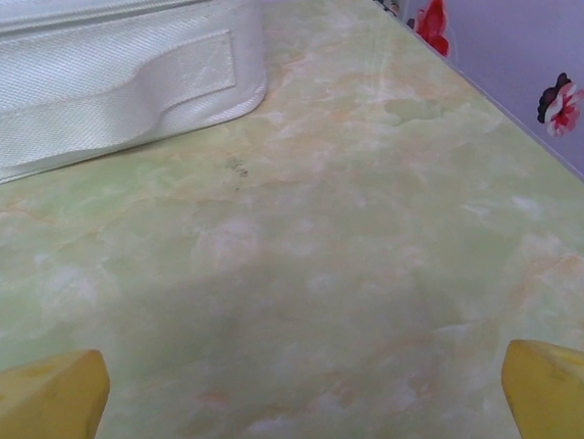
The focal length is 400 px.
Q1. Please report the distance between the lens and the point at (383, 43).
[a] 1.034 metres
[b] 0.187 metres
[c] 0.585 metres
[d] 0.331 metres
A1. d

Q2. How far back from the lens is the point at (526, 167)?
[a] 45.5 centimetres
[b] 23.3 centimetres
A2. b

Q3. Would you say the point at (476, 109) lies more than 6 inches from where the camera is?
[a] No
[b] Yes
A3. b

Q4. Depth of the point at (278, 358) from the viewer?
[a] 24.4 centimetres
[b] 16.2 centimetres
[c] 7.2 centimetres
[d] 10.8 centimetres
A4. b

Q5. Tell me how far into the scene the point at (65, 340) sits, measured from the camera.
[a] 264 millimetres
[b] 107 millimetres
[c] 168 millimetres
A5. c

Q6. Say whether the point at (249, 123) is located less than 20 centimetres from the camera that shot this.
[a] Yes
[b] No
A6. b

